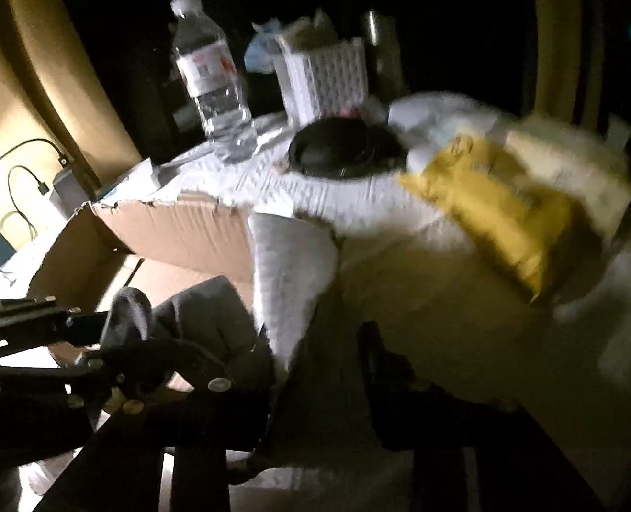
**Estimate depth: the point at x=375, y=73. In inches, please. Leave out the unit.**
13.7

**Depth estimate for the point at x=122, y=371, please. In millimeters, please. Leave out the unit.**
106

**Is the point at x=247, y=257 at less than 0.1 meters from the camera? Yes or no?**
no

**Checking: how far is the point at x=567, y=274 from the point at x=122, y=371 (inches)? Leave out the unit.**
11.4

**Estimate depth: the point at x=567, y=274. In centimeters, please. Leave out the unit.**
16.5

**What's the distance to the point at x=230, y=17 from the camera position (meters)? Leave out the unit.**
0.330

